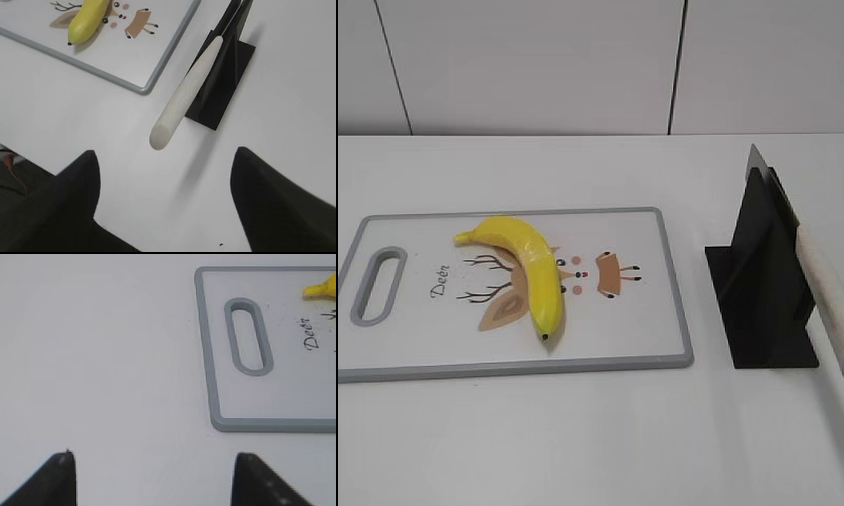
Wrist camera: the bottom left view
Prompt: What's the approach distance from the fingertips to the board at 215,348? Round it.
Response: Approx. 13 inches

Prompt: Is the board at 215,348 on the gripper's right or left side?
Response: Right

